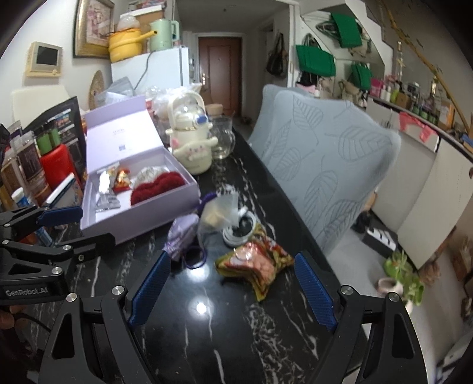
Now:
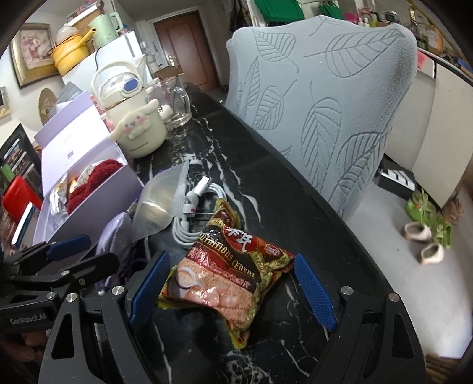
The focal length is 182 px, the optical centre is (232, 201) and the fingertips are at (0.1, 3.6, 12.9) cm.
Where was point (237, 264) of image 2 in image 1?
[267, 254]
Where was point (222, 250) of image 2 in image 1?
[263, 245]
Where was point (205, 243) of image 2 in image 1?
[256, 241]
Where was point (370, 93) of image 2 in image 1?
[358, 176]
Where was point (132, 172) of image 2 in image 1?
[197, 189]
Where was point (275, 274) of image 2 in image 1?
[282, 265]
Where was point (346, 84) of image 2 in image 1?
[345, 165]
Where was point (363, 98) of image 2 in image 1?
[353, 178]
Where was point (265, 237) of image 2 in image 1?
[281, 245]
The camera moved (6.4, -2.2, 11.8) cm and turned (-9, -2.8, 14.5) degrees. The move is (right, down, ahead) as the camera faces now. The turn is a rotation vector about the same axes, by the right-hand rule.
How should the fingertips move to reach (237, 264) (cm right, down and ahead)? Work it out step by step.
Same point in image 1: (267, 254)
Lens distortion: small
Without the rotation = (267, 254) rotated by (9, 2.8, -14.5) degrees = (284, 214)
Shift in y = 214 − 264 = -50 px
Pixels from centre = 214 − 201 = 13 px
Depth = (focal length × move down − pixels from centre × move ahead) / shift = (182 × (-2.2) − 13 × 11.8) / (-50) = (-400.4 − 153.4) / (-50) = -553.8 / (-50) = 11.1 cm
Right of the camera ≈ 0.3 cm
Down from the camera ≈ 4.0 cm
Offset = (right, down, depth) − fingertips = (0.3, 4.0, 11.1) − (0.1, 3.6, 12.9) = (0.2, 0.4, -1.8) cm
Between the fingers? yes
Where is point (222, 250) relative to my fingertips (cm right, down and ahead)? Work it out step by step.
Same point in image 1: (263, 245)
Lens distortion: small
Without the rotation = (263, 245) rotated by (9, 2.8, -14.5) degrees = (278, 206)
Shift in x = 278 − 222 = 56 px
Pixels from centre = 278 − 232 = 46 px
Depth = (focal length × move right − pixels from centre × move ahead) / shift = (182 × 6.4 − 46 × 11.8) / 56 = (1164.8 − 542.8) / 56 = 622 / 56 = 11.1 cm
Right of the camera = (x − centre x) × depth / focal length = (222 − 232) × 11.1 / 182 = -0.6 cm
Down from the camera = (y − centre y) × depth / focal length = (250 − 201) × 11.1 / 182 = 3.0 cm
Offset = (right, down, depth) − fingertips = (-0.6, 3.0, 11.1) − (0.1, 3.6, 12.9) = (-0.7, -0.6, -1.8) cm
Between the fingers? maybe
